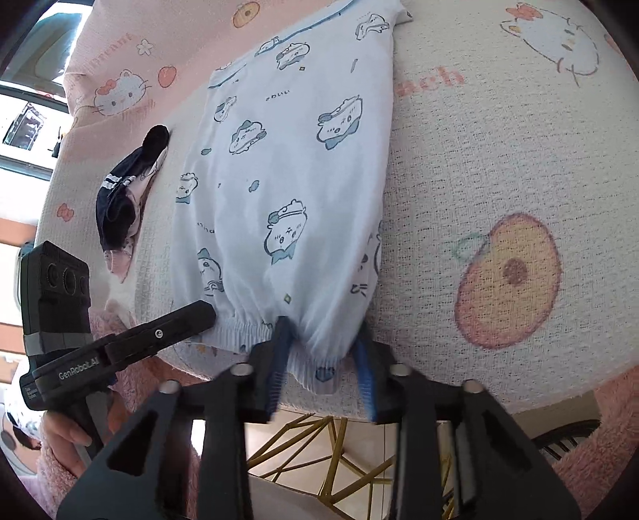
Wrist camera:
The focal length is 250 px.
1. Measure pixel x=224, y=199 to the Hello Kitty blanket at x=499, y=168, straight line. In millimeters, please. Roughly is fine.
181 millimeters
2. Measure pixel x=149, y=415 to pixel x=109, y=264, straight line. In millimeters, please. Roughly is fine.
399 millimeters
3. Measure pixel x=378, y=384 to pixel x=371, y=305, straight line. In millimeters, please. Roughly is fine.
57 millimeters
